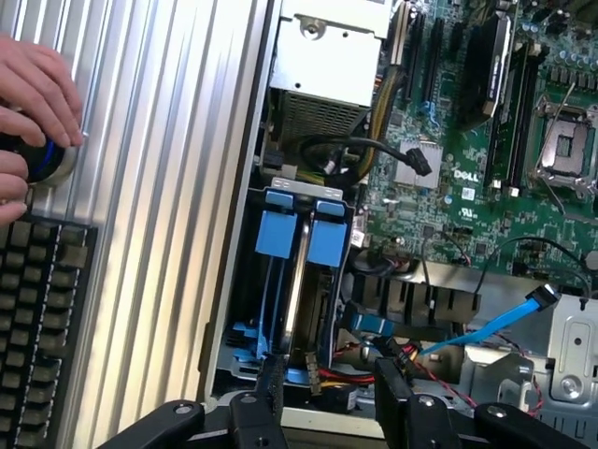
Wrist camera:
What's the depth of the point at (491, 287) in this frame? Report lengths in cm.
Roughly 39.1 cm.

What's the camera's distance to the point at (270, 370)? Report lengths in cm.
The camera is 13.6 cm from the point at (270, 370).

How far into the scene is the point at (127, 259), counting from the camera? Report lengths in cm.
The depth is 37.4 cm.

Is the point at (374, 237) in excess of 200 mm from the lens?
Yes

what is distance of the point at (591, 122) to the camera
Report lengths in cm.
Estimated at 38.8 cm.

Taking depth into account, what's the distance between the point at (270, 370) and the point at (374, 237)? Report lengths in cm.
Somewhere around 25.6 cm.

